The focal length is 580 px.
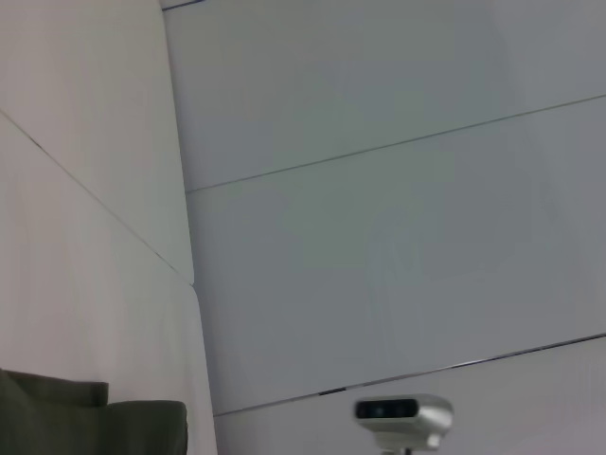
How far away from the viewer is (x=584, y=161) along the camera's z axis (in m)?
0.897

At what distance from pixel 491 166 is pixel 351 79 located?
0.281m

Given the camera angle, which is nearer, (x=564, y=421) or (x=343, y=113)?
(x=564, y=421)

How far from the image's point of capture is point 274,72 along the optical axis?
3.391ft

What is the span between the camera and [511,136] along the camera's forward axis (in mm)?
927

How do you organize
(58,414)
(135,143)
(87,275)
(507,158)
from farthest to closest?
(507,158) > (135,143) > (87,275) > (58,414)

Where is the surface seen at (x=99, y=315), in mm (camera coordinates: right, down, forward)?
(-182, 78, 537)

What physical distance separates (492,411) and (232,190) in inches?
20.73

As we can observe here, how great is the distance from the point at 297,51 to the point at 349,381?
0.580 m

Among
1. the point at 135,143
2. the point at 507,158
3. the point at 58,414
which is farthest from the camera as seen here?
the point at 507,158

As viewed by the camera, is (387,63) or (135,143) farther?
(387,63)

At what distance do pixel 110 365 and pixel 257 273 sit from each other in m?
0.409

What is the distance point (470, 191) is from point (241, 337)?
1.391 feet

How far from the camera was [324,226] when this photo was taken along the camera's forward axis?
93.2 cm

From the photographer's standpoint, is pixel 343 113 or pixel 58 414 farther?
pixel 343 113

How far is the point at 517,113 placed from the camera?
3.077 feet

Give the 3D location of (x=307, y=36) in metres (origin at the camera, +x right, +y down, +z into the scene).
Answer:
(0.018, -0.351, 1.044)

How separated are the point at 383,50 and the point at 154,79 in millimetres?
393

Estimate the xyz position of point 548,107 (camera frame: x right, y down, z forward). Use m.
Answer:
(0.403, -0.198, 0.934)

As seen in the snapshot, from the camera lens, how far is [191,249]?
3.143 ft

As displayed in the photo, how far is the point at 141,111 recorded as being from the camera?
836mm

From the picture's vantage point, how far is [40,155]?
1.618ft

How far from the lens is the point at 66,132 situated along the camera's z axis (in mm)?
558
